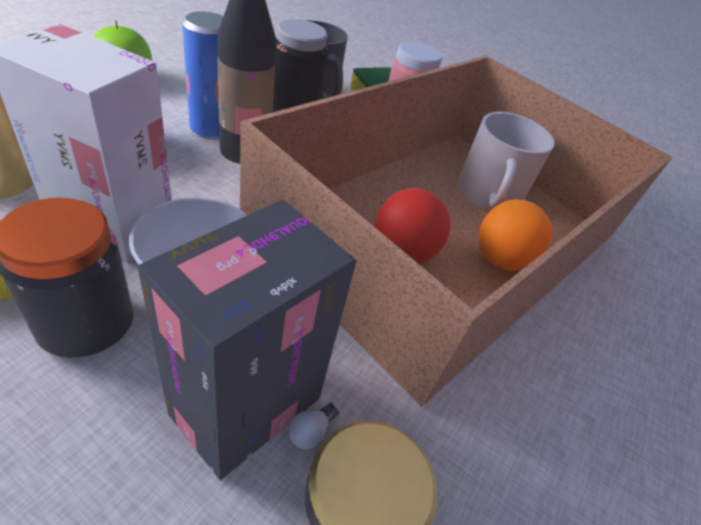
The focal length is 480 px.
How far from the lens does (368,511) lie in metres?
0.29

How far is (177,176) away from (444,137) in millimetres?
371

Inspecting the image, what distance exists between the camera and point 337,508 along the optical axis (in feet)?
0.96

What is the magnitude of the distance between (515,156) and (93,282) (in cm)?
43.6

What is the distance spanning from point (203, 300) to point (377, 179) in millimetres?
399

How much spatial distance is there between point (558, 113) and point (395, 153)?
205mm

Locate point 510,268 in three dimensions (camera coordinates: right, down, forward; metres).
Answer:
(0.165, 0.006, 0.489)

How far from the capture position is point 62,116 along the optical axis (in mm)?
343

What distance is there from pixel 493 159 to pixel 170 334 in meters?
0.42

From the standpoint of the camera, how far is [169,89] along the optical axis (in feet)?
2.15

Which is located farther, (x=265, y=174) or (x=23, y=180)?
(x=23, y=180)

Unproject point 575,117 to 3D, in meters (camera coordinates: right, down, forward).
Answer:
(0.271, -0.176, 0.571)

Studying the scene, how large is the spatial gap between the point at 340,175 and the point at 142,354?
0.29 meters

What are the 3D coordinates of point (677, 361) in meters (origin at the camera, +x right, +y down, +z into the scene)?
(0.328, 0.099, 0.473)

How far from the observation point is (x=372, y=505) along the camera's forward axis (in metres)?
0.30

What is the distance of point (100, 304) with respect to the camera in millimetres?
336

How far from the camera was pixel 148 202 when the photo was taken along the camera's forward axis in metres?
0.42

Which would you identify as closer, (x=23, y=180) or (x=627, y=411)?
(x=627, y=411)

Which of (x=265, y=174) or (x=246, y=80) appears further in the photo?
(x=246, y=80)

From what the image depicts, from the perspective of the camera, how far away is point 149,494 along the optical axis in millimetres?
310

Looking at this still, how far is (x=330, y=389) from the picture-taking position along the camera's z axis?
385 millimetres
